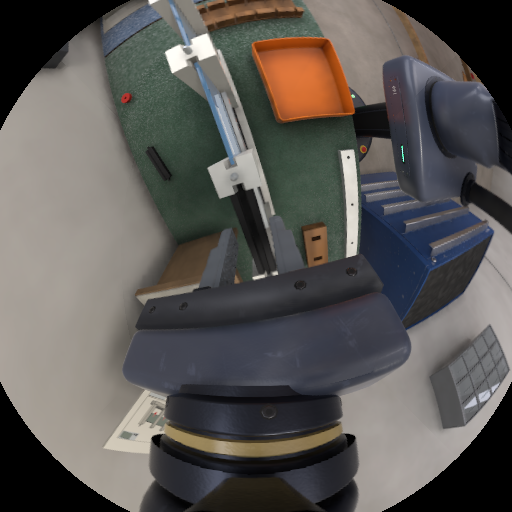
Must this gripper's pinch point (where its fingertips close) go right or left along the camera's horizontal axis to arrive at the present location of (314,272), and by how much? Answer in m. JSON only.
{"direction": "right", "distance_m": 0.025}

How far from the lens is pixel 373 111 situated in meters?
0.411

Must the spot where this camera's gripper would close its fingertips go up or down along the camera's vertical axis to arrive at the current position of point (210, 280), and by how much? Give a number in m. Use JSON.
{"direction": "down", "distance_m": 0.036}

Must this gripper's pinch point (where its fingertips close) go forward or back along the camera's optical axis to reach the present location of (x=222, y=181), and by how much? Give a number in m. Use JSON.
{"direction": "back", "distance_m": 0.029}

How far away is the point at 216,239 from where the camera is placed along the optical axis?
1.333ft

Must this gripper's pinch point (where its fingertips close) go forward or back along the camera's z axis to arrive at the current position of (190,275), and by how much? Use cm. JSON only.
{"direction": "forward", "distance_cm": 16.4}

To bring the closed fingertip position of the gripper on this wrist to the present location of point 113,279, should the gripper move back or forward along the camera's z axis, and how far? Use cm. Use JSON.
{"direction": "forward", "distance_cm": 7.9}

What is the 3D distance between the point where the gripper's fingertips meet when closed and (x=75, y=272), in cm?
27.6

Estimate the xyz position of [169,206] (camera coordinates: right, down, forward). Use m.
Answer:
(-0.219, -0.126, 0.386)

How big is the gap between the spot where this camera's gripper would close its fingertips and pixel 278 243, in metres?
0.049

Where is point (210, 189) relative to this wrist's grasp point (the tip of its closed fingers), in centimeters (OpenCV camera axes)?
(-10.3, -13.2, 21.3)

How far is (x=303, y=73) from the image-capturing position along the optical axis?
0.199 meters

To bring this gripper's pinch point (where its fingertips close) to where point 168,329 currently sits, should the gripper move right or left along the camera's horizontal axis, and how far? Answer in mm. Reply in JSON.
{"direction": "left", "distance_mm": 35}

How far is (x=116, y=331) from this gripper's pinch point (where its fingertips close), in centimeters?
28.7

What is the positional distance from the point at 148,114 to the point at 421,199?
0.590m

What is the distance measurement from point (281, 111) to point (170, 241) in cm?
43.0

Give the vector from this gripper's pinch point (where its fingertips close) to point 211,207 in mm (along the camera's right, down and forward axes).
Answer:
(-105, -95, 240)

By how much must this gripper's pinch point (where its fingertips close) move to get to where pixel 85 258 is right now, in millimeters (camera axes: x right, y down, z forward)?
(-273, 26, 26)

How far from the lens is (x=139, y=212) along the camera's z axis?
334mm

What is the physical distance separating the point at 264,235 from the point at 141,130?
40.1cm
